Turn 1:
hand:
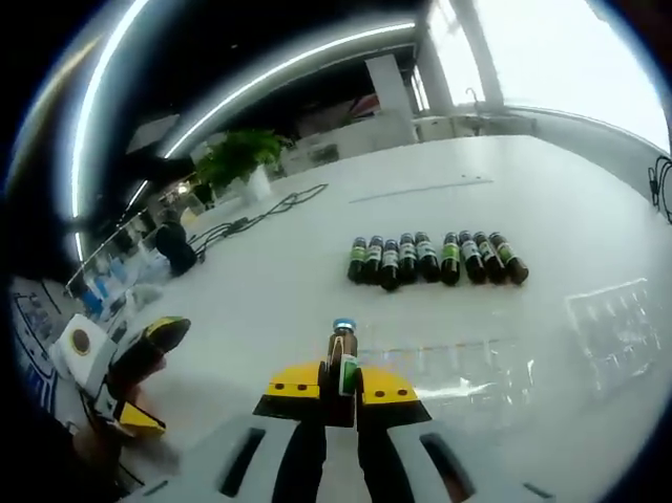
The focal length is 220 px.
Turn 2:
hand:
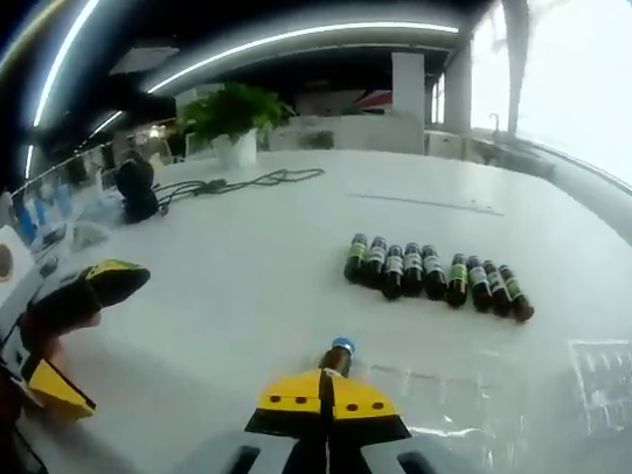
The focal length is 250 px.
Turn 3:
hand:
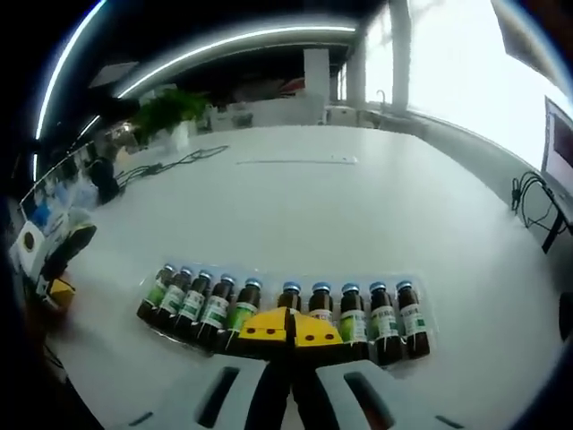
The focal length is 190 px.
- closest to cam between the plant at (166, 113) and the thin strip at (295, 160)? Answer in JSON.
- {"estimate": "thin strip"}
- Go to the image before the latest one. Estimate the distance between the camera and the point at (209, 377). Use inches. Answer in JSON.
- {"estimate_in": 5.5}
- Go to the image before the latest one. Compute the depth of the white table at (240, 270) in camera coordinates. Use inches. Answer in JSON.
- {"estimate_in": 10.1}
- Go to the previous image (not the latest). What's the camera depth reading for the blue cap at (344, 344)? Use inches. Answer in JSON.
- {"estimate_in": 5.5}
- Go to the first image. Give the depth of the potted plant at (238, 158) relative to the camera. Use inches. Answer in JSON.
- {"estimate_in": 26.2}
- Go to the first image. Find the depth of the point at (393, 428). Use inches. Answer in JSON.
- {"estimate_in": 2.2}
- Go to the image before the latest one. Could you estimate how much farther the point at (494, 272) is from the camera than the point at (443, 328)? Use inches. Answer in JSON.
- {"estimate_in": 1.1}
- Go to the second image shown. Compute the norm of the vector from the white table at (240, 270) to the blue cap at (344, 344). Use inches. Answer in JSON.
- {"estimate_in": 6.2}
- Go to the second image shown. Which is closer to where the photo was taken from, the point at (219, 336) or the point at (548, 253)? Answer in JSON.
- {"estimate": "point at (219, 336)"}
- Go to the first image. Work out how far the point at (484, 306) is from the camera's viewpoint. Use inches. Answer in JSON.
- {"estimate_in": 6.2}
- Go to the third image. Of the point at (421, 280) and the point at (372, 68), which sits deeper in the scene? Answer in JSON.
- {"estimate": "point at (372, 68)"}
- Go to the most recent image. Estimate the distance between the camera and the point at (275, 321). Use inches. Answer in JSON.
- {"estimate_in": 3.4}
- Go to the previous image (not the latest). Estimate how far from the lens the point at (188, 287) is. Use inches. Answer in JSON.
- {"estimate_in": 9.2}
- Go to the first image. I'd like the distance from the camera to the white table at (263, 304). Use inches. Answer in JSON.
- {"estimate_in": 10.1}
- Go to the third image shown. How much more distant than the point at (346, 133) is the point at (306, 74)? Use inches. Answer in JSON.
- {"estimate_in": 121.5}
